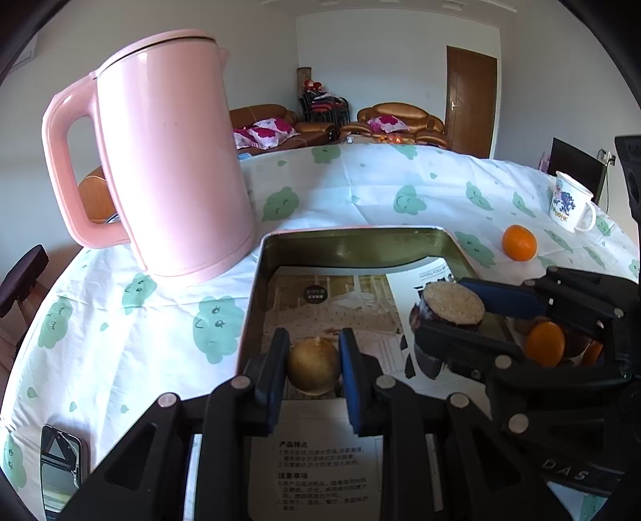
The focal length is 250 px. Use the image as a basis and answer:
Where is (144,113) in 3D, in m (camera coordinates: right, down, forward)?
(-0.125, -0.119, 0.119)

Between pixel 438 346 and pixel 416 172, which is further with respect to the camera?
pixel 416 172

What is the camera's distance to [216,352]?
15.9cm

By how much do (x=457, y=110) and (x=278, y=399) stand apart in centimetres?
456.3

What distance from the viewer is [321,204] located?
310 millimetres

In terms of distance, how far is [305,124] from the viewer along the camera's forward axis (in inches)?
119.25

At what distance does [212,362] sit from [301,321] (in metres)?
0.07

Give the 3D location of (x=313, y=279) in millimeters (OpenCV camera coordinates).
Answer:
(0, 5, 204)

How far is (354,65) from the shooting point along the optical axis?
2.99 meters

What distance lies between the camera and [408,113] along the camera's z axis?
9.529 feet

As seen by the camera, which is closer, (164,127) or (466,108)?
(164,127)

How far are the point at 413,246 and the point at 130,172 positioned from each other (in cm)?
24.3

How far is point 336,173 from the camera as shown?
1.060 feet

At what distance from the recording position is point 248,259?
240 millimetres

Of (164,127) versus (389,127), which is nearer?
(164,127)

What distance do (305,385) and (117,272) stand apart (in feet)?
0.90

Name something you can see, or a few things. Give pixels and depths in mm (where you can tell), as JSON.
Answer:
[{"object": "paper-lined tin tray", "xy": [351, 237], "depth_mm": 190}, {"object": "white mug", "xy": [571, 205]}, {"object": "small brownish-gold round fruit", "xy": [313, 367], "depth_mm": 95}]

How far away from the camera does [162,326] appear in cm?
17.6
